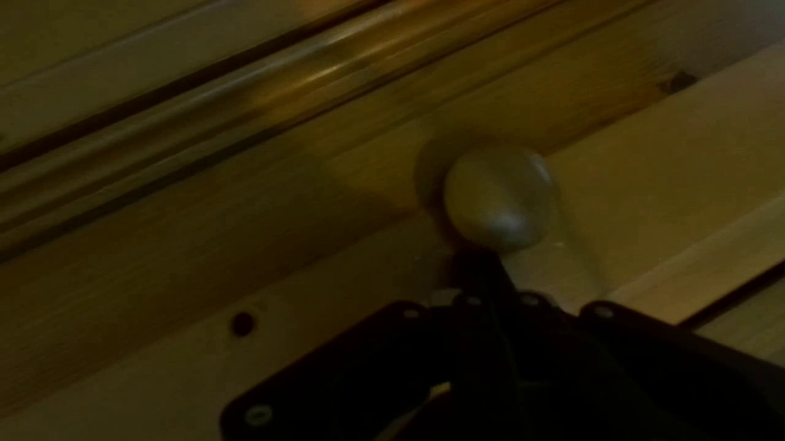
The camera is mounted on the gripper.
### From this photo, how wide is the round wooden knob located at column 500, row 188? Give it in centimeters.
4 centimeters

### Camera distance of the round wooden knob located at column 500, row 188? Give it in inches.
6 inches

